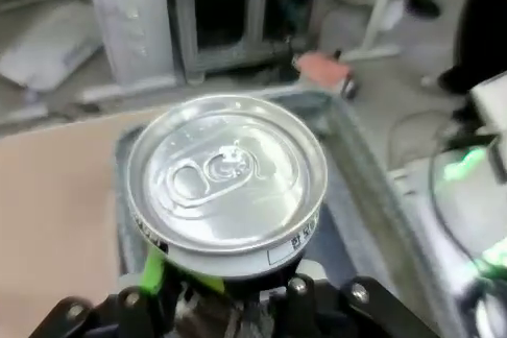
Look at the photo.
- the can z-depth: 104 mm
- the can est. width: 55 mm
